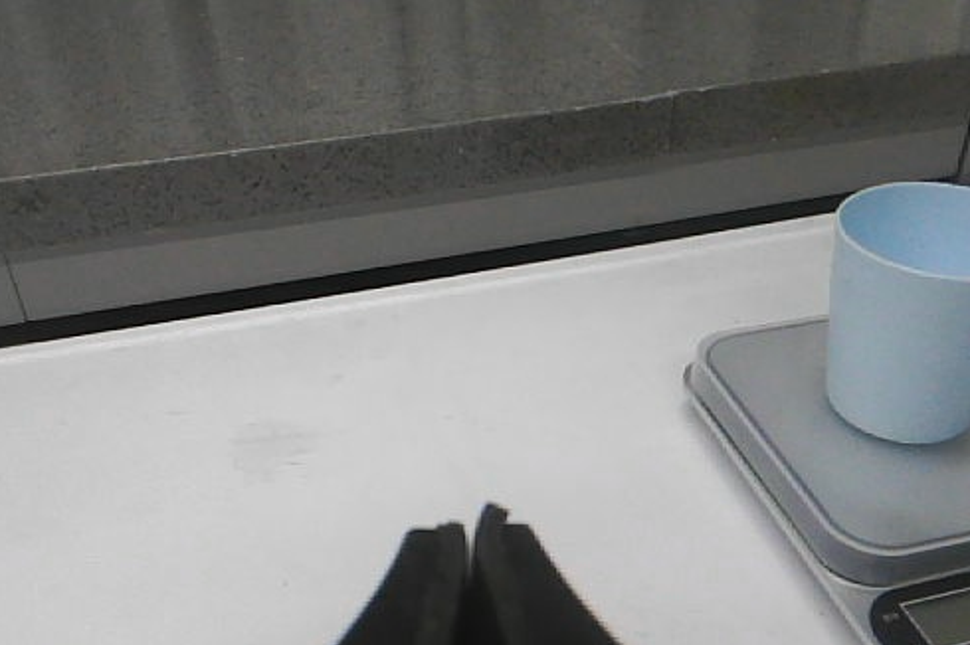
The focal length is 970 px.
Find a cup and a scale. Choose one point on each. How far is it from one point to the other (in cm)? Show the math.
Cup: at (915, 388), depth ≈ 37.0 cm
Scale: at (955, 549), depth ≈ 35.0 cm
Difference across the image ≈ 5.7 cm
Depth difference = 37.0 - 35.0 = 2.0 cm
Straight-line distance = sqrt(difference across the image^2 + depth difference^2) = sqrt(5.7^2 + 2.0^2) = 6.0 cm
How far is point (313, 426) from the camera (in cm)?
47.2
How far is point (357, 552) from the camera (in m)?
0.400
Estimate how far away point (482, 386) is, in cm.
49.3
